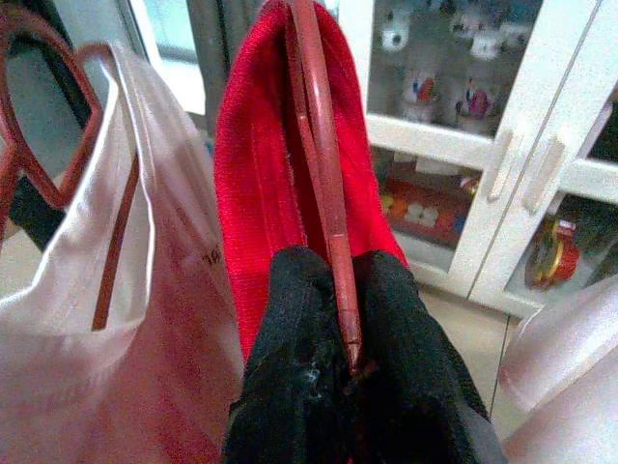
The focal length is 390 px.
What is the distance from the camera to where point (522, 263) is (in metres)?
0.834

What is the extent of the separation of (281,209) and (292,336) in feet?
0.233

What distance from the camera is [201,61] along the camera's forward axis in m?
1.137

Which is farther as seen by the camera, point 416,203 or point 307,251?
point 416,203

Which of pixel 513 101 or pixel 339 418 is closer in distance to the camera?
pixel 339 418

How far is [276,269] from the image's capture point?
0.290 feet

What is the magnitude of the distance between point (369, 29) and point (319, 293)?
658mm

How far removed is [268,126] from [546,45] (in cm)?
56.3

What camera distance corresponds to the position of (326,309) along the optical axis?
0.235 feet

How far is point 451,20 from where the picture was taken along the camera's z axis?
684 millimetres

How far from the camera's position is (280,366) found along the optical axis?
60mm

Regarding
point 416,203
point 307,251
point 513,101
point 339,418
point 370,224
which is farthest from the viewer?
point 416,203

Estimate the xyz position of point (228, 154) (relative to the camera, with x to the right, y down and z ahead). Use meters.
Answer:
(-0.025, -0.023, 0.122)

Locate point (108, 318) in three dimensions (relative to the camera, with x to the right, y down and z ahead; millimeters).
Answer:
(-107, 49, 206)

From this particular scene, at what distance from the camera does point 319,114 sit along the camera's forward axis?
0.083m

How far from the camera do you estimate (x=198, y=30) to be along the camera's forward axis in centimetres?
107.3

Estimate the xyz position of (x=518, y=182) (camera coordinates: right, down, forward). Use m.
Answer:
(0.363, -0.077, 0.673)

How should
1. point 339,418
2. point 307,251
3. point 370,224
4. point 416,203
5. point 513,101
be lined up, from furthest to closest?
point 416,203 → point 513,101 → point 370,224 → point 307,251 → point 339,418

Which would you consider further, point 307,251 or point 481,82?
point 481,82

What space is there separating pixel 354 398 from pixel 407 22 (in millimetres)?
752

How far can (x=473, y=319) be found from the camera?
95.9cm

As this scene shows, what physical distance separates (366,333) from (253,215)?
0.217 ft

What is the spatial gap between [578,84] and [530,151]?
11.8 centimetres
